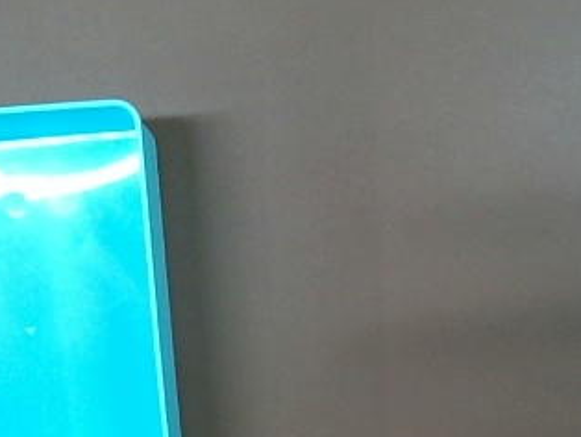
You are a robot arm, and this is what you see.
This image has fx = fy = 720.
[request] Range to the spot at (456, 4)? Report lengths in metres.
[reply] Approximately 0.545 m
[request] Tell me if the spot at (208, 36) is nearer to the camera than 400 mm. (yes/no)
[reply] No
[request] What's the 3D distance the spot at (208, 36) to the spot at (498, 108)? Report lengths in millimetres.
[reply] Approximately 221 mm
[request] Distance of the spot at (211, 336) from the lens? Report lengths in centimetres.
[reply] Approximately 55.4 cm
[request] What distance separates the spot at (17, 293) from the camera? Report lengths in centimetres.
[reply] Approximately 55.3 cm
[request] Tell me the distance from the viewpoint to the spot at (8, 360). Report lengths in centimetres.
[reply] Approximately 55.6 cm
